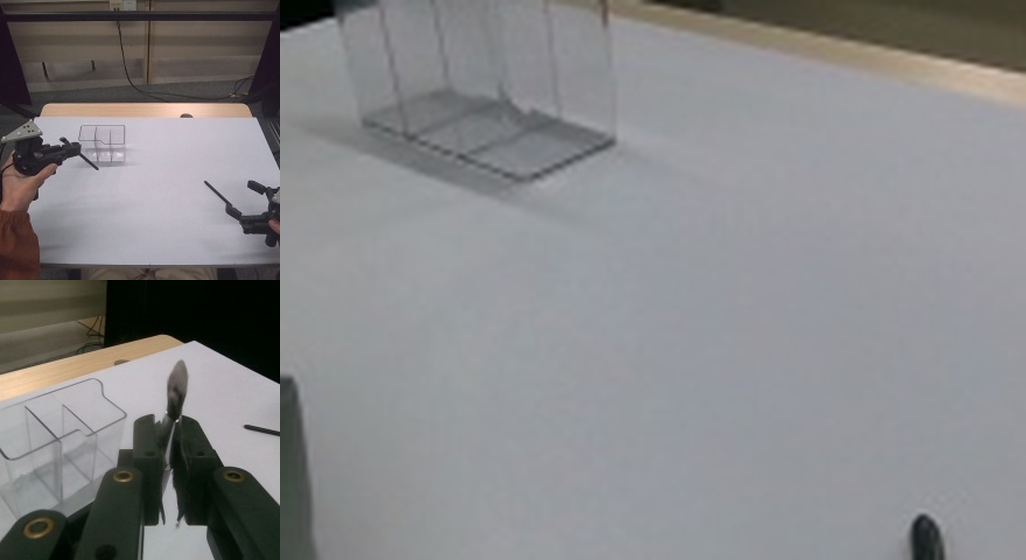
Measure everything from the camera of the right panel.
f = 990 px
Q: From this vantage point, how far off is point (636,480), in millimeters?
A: approximately 253mm
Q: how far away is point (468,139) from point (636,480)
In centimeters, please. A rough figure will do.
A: approximately 22cm
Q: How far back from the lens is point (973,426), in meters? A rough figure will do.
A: approximately 0.26m
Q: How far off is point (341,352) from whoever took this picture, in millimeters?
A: approximately 317mm
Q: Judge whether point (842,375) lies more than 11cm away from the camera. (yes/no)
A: yes
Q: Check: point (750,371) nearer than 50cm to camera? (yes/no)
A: yes
